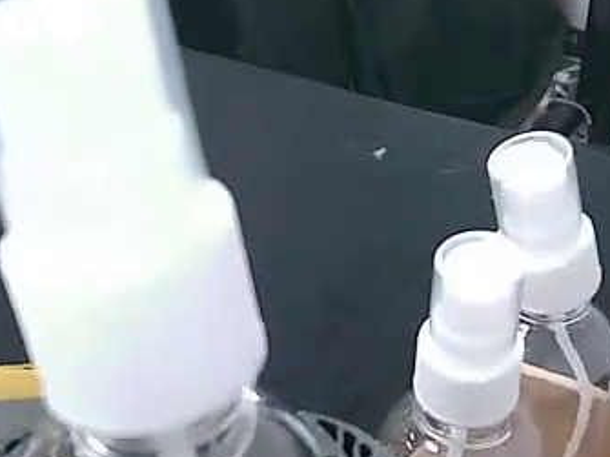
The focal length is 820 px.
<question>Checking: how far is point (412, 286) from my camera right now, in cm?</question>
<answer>40 centimetres</answer>
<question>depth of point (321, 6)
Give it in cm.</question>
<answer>90 centimetres</answer>
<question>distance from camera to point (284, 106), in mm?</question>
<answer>543 millimetres</answer>
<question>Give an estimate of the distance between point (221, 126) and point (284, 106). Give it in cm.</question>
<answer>4 centimetres</answer>
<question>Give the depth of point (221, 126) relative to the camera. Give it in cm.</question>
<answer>53 centimetres</answer>
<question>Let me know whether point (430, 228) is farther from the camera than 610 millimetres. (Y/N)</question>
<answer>N</answer>
